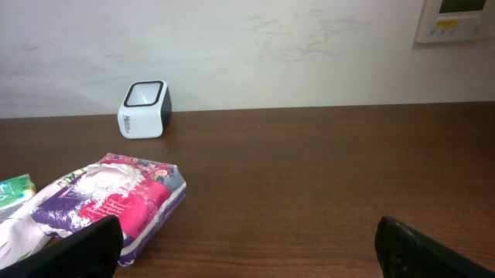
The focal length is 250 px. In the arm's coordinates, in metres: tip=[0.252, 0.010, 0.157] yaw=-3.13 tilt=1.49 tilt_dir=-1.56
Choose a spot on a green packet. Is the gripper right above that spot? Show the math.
Green packet: at (18, 190)
Going straight down, the gripper lands: below the image
Error right in the image ≈ -0.307 m
Error up in the image ≈ 0.183 m
Image right, in the arm's axes = (cos(yaw), sin(yaw)) = (cos(-3.13), sin(-3.13)) = (-1.000, -0.012)
Image up, in the arm's axes = (-sin(yaw), cos(yaw)) = (0.012, -1.000)
Move = error right · image right + error up · image up = -0.307 · (-1.000, -0.012) + 0.183 · (0.012, -1.000) = (0.309, -0.179) m
Target = tip + move = (0.252, 0.010) + (0.309, -0.179) = (0.561, -0.169) m
Length of the move = √(0.309² + (-0.179)²) = 0.357 m
Lined up (within 0.02 m)? 0.357 ≥ 0.02, so no
